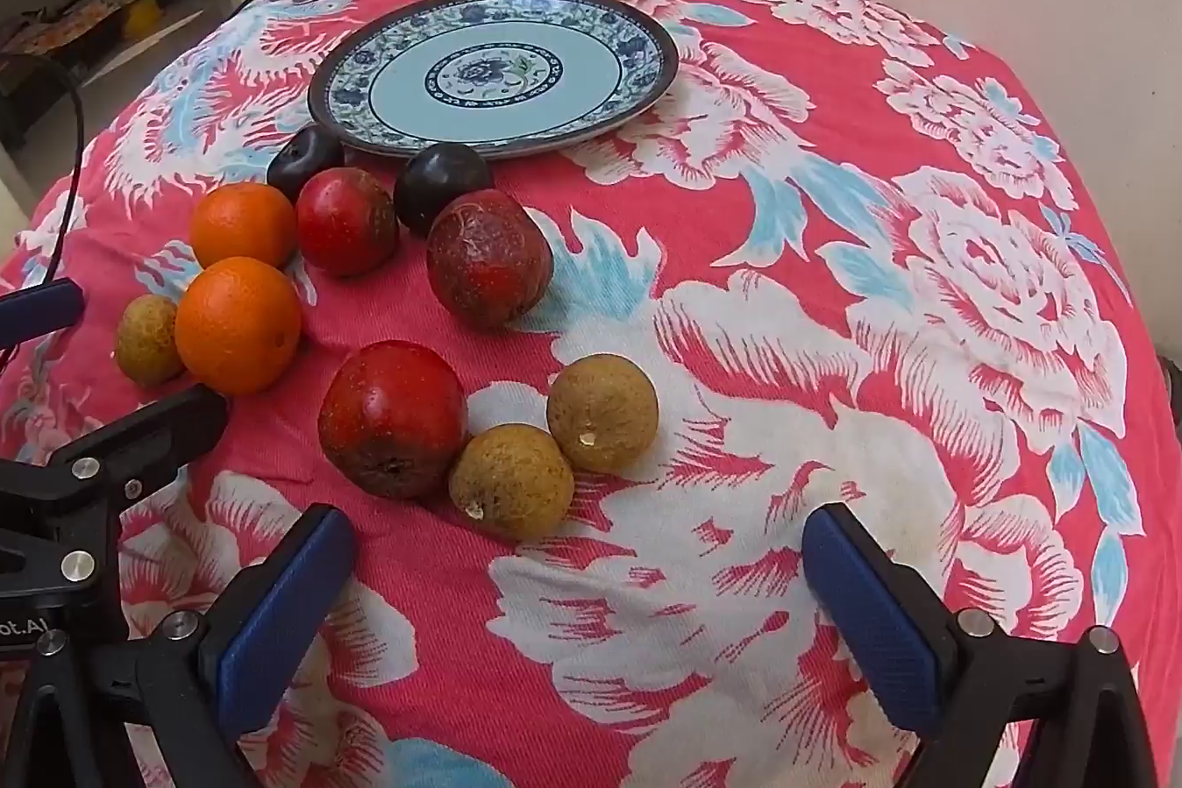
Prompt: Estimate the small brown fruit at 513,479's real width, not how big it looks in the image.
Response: 23 mm

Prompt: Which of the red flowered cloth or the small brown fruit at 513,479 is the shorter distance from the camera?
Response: the small brown fruit

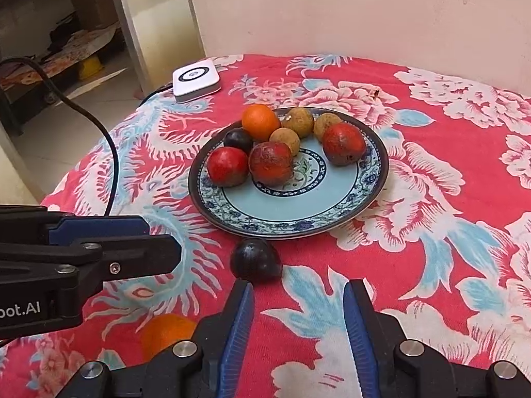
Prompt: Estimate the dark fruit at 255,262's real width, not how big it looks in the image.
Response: 28 mm

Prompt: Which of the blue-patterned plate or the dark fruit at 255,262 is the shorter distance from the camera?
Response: the dark fruit

